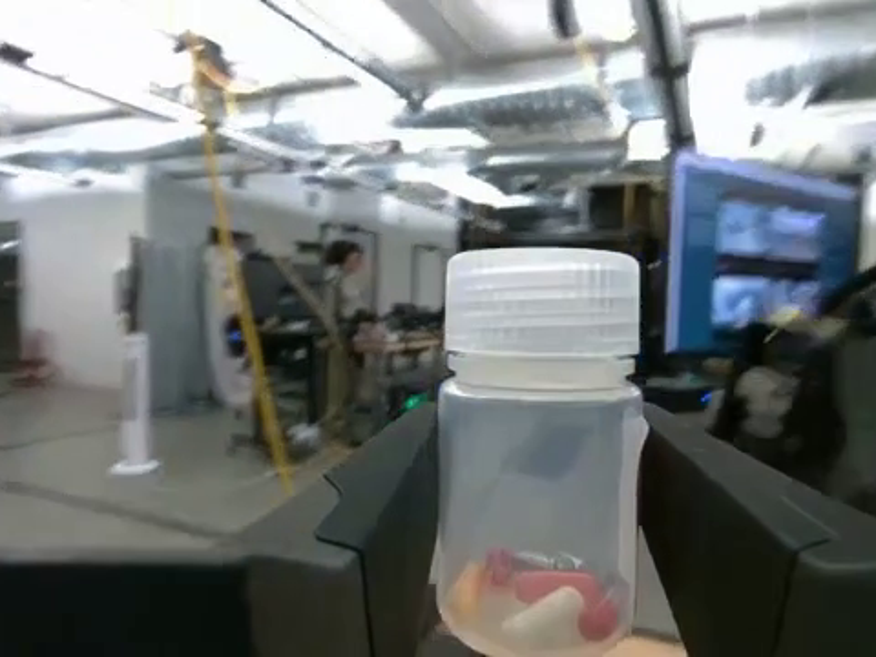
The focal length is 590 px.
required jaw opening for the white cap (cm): 1.7
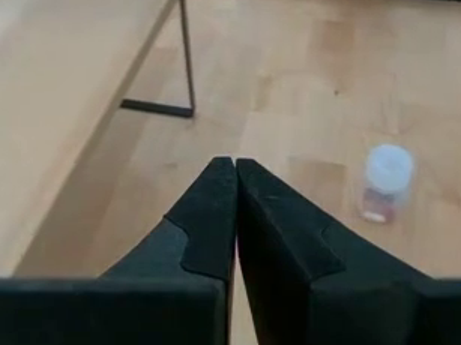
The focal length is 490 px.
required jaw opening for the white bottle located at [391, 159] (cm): 3.1
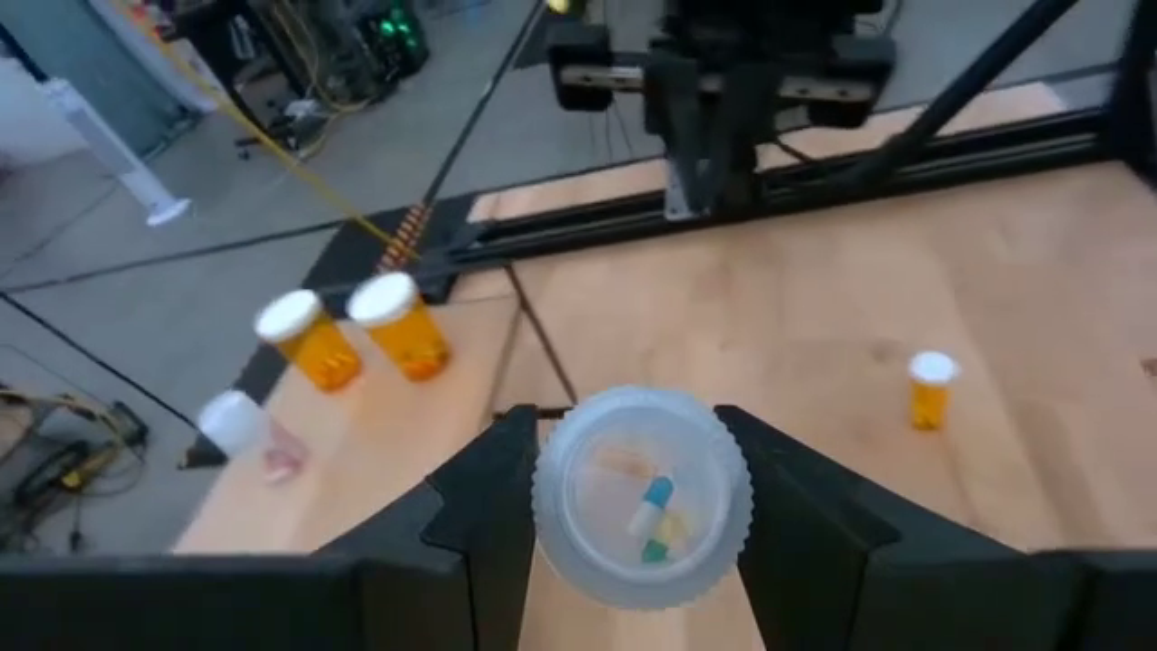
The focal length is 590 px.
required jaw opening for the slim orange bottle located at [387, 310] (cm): 3.8
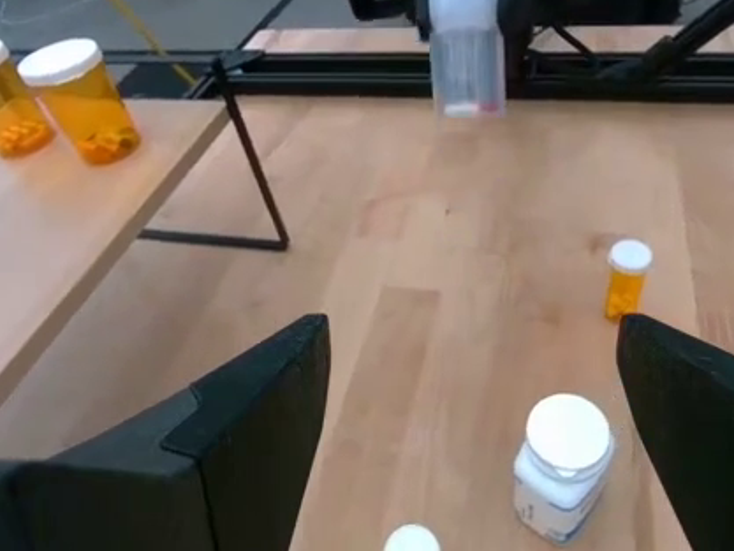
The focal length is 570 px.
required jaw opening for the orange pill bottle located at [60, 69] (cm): 4.1
